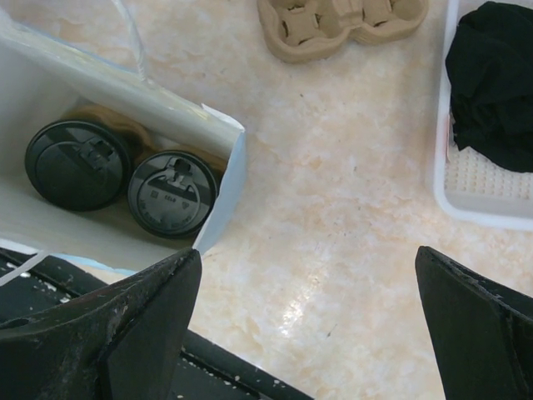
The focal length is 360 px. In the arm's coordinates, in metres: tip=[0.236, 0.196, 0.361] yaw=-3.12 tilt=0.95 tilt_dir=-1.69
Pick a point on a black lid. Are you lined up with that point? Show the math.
Black lid: pixel (77, 157)
Where the gripper would land, going straight down: (262, 235)
Gap right in the picture ≈ -0.179 m
Gap up in the picture ≈ 0.074 m
Picture right, in the arm's axes = (cos(yaw), sin(yaw)) = (cos(-3.12), sin(-3.12)) = (-1.000, -0.022)
Picture up, in the arm's axes = (-sin(yaw), cos(yaw)) = (0.022, -1.000)
Move = gap right × picture right + gap up × picture up = -0.179 × (-1.000, -0.022) + 0.074 × (0.022, -1.000) = (0.181, -0.070) m
New position = tip + move = (0.236, 0.196) + (0.181, -0.070) = (0.417, 0.126) m
Distance to move = √(0.181² + (-0.070)²) = 0.194 m
Lined up (within 0.02 m)? 0.194 ≥ 0.02, so no
